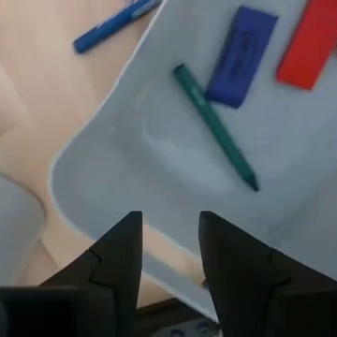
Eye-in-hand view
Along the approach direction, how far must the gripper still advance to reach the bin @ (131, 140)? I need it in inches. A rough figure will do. About 4 inches
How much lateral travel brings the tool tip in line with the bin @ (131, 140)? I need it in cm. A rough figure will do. Left 2 centimeters
